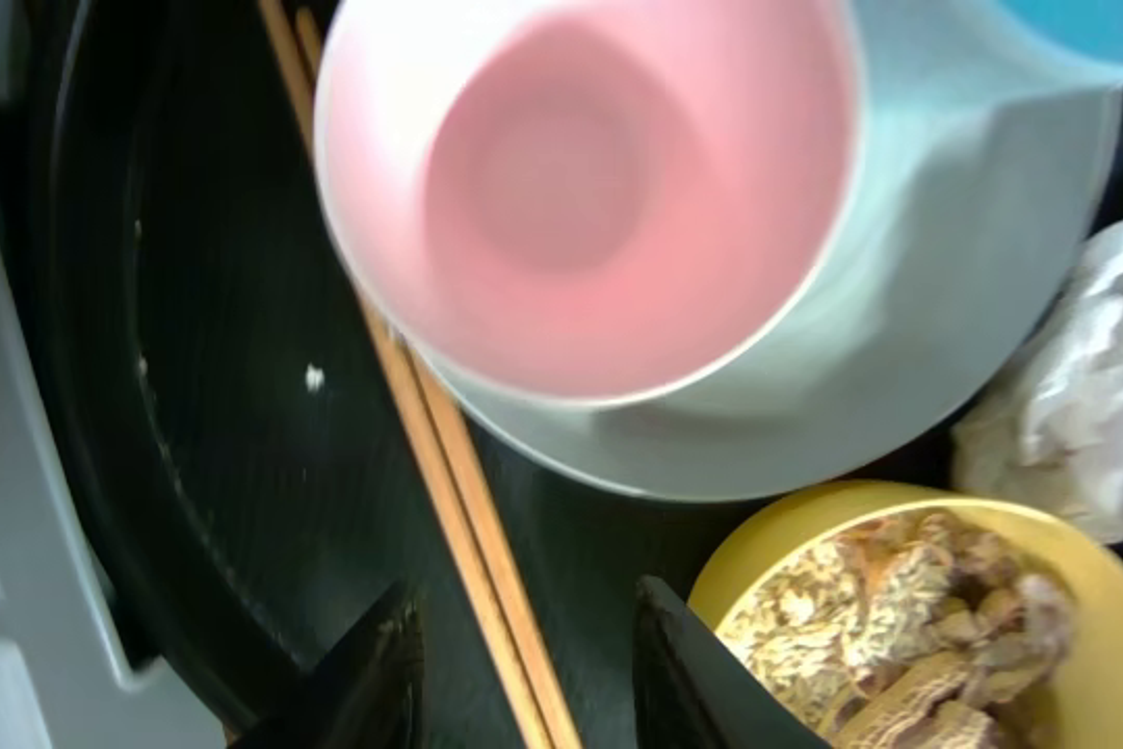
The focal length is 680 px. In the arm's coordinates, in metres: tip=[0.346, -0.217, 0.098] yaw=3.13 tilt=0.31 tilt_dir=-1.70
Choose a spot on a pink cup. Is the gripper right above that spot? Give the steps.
Pink cup: at (585, 152)
Spot straight below the gripper: (518, 462)
Gap right in the picture ≈ 0.017 m
Gap up in the picture ≈ 0.079 m
Picture right, in the arm's axes = (cos(yaw), sin(yaw)) = (cos(3.13), sin(3.13)) = (-1.000, 0.012)
Picture up, in the arm's axes = (-sin(yaw), cos(yaw)) = (-0.012, -1.000)
Move = gap right · picture right + gap up · picture up = 0.017 · (-1.000, 0.012) + 0.079 · (-0.012, -1.000) = (-0.018, -0.079) m
Goal = tip + move = (0.346, -0.217) + (-0.018, -0.079) = (0.328, -0.296) m
Distance to move = √((-0.018)² + (-0.079)²) = 0.081 m
Lined up (within 0.02 m)? 0.081 ≥ 0.02, so no
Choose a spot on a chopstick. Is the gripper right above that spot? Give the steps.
Chopstick: at (433, 419)
Spot straight below the gripper: (518, 462)
Gap right in the picture ≈ -0.023 m
Gap up in the picture ≈ 0.007 m
Picture right, in the arm's axes = (cos(yaw), sin(yaw)) = (cos(3.13), sin(3.13)) = (-1.000, 0.012)
Picture up, in the arm's axes = (-sin(yaw), cos(yaw)) = (-0.012, -1.000)
Move = gap right · picture right + gap up · picture up = -0.023 · (-1.000, 0.012) + 0.007 · (-0.012, -1.000) = (0.023, -0.007) m
Goal = tip + move = (0.346, -0.217) + (0.023, -0.007) = (0.369, -0.224) m
Distance to move = √(0.023² + (-0.007)²) = 0.024 m
Lined up (within 0.02 m)? 0.024 ≥ 0.02, so no
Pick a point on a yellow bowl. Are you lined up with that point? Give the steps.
Yellow bowl: at (1103, 710)
Spot straight below the gripper: (518, 462)
Gap right in the picture ≈ 0.152 m
Gap up in the picture ≈ -0.062 m
Picture right, in the arm's axes = (cos(yaw), sin(yaw)) = (cos(3.13), sin(3.13)) = (-1.000, 0.012)
Picture up, in the arm's axes = (-sin(yaw), cos(yaw)) = (-0.012, -1.000)
Move = gap right · picture right + gap up · picture up = 0.152 · (-1.000, 0.012) + (-0.062) · (-0.012, -1.000) = (-0.151, 0.064) m
Goal = tip + move = (0.346, -0.217) + (-0.151, 0.064) = (0.195, -0.153) m
Distance to move = √((-0.151)² + 0.064²) = 0.164 m
Lined up (within 0.02 m)? 0.164 ≥ 0.02, so no
